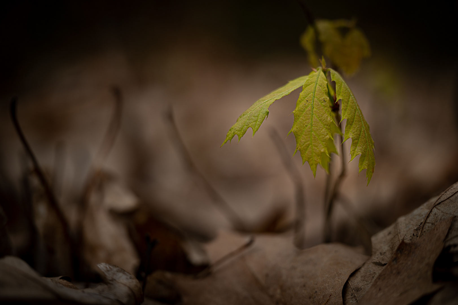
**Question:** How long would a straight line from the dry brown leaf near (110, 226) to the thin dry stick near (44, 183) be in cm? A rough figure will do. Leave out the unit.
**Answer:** 5

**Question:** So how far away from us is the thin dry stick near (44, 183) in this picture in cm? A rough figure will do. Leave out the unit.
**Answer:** 17

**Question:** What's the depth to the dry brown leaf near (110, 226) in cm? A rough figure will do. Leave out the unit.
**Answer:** 20

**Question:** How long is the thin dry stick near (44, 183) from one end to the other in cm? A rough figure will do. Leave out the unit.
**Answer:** 10

